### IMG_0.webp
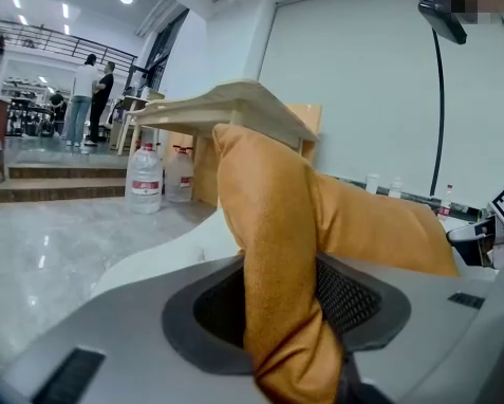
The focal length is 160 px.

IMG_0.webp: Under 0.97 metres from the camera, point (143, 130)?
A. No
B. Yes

A

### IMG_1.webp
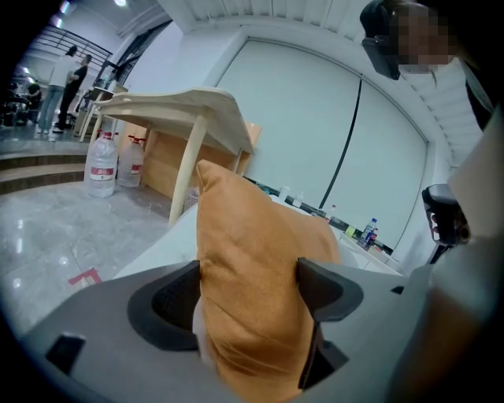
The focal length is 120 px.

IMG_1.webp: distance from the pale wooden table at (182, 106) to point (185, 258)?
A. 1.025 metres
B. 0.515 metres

B

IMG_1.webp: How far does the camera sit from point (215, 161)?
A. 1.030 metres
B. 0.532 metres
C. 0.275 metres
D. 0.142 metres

A

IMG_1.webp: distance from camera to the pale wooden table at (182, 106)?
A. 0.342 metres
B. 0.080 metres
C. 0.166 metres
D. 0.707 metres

A

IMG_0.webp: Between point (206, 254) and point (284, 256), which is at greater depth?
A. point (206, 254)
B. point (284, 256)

A

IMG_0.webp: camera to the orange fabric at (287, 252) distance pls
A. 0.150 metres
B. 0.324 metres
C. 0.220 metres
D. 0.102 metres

D

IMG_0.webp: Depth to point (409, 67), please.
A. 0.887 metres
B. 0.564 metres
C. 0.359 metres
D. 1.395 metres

B

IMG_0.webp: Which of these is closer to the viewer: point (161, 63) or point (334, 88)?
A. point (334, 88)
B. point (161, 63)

A

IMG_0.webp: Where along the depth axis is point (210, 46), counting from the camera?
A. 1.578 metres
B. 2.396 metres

A

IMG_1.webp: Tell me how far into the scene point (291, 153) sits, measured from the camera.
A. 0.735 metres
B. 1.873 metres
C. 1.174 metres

C

